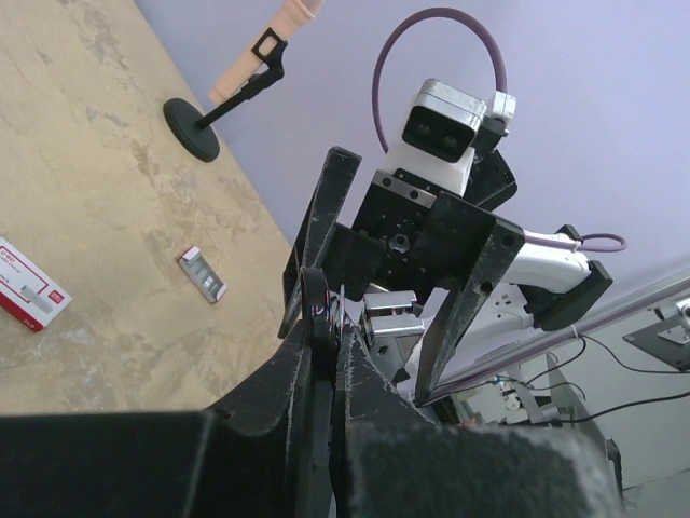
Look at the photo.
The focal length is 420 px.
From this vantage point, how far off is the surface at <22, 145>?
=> 0.390 m
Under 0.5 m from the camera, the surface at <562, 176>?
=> no
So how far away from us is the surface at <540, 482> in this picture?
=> 0.030 m
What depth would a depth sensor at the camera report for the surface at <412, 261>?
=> 0.299 m
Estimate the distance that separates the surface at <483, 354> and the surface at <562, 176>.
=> 0.410 m
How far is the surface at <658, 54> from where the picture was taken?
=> 0.716 m
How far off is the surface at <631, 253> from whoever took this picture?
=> 0.826 m
